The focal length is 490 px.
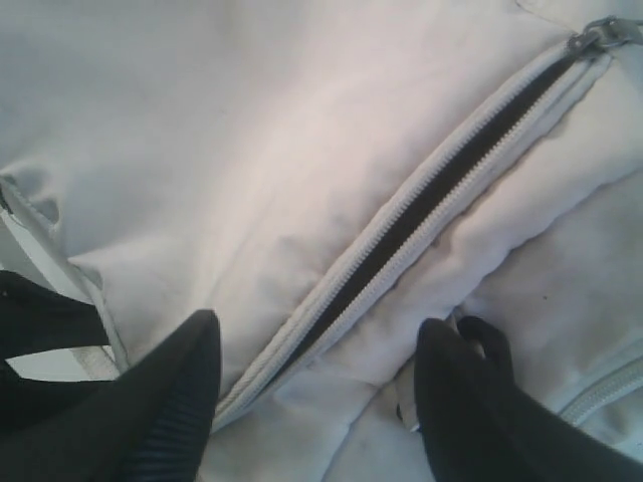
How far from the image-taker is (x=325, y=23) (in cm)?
24.5

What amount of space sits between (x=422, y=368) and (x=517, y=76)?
9.3 cm

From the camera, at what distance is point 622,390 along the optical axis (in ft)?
0.524

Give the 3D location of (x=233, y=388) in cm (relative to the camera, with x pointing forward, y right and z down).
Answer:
(17.8, -3.1, 6.0)

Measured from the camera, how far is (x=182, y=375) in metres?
0.089

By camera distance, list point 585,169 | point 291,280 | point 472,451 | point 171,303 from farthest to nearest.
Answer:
1. point 171,303
2. point 291,280
3. point 585,169
4. point 472,451

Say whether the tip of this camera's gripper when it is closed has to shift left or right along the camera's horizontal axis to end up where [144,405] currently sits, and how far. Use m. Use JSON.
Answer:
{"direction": "left", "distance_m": 0.026}

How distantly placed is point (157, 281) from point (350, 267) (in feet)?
0.408

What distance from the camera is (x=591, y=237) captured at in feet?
0.471

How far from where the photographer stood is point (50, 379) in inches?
15.86

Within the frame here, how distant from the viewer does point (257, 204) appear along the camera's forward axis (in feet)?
0.717

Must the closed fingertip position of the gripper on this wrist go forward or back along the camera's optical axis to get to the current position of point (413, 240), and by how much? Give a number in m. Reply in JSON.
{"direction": "forward", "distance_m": 0.030}

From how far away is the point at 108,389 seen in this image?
0.082 m

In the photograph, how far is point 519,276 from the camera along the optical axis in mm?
155

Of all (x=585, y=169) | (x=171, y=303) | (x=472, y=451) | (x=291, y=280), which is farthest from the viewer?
(x=171, y=303)

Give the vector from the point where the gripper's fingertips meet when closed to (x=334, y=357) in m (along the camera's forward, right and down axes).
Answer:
(0.055, 0.005, 0.017)

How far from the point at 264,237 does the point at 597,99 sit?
4.68 inches

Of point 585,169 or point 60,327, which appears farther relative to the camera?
point 60,327

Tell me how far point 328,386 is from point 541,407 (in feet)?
0.361

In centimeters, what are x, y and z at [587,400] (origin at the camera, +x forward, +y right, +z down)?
(16.5, 8.8, 6.0)

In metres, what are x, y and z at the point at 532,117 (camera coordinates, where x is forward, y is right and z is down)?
(0.143, 0.061, -0.029)

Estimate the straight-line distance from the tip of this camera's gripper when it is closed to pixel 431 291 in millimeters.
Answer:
51

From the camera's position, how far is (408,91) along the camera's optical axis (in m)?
0.172

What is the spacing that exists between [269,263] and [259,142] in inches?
3.48

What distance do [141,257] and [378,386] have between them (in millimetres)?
136

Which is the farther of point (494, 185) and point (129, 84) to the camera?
point (129, 84)

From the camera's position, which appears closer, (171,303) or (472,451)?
(472,451)
